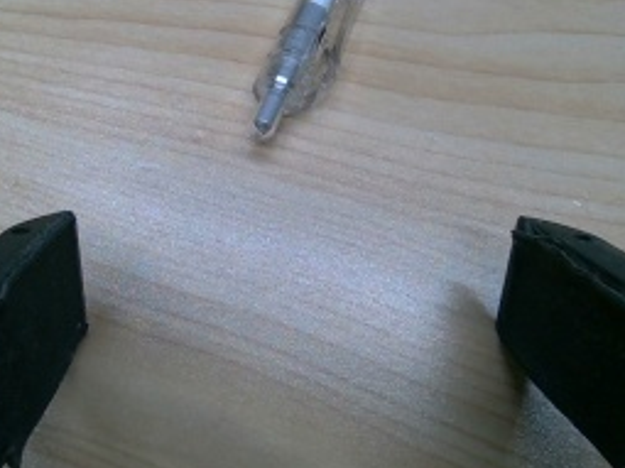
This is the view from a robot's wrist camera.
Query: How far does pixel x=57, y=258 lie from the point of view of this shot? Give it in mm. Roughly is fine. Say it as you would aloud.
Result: Seventy-six millimetres.
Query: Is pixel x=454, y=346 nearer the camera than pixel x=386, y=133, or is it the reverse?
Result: Pixel x=454, y=346.
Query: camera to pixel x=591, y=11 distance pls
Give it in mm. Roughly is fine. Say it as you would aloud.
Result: One hundred fifty millimetres.
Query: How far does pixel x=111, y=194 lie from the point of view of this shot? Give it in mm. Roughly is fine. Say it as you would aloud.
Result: One hundred nine millimetres.
